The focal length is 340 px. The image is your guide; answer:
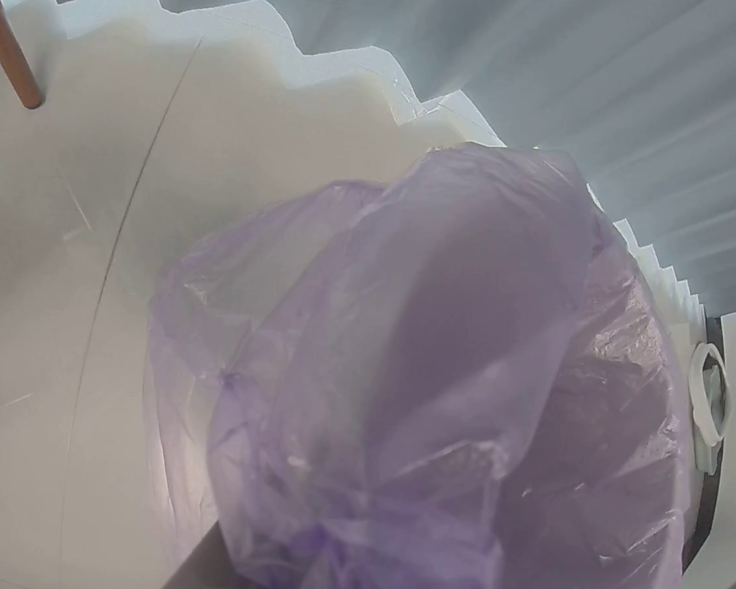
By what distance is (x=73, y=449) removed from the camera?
23.2cm

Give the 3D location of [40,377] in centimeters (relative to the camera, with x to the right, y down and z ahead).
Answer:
(-30.6, 8.4, 22.6)

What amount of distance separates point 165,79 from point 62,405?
1.323ft

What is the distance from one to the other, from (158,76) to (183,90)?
0.040 metres

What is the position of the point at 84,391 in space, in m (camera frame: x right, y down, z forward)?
(-0.265, 0.097, 0.248)

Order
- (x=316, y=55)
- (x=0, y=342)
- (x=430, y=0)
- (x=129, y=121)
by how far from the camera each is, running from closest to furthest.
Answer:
1. (x=0, y=342)
2. (x=129, y=121)
3. (x=430, y=0)
4. (x=316, y=55)

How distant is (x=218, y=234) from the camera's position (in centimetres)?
33.7

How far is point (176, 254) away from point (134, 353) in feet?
0.362

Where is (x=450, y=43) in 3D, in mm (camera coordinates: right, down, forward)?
(129, -349, 411)

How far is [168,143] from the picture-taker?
0.327 meters

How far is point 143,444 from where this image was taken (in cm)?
26.9

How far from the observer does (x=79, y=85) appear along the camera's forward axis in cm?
27.7

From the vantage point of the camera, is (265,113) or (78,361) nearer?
(78,361)

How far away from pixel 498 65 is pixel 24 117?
697 mm

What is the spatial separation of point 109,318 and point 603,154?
806 mm

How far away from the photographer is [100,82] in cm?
29.1

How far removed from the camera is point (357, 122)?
1.563ft

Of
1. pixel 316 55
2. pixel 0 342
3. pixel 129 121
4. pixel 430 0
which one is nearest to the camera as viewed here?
pixel 0 342

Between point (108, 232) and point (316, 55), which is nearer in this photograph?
point (108, 232)

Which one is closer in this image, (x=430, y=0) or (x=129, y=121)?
(x=129, y=121)

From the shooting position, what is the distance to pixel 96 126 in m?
0.284

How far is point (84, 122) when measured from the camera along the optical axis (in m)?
0.277

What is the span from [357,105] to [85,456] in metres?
0.575
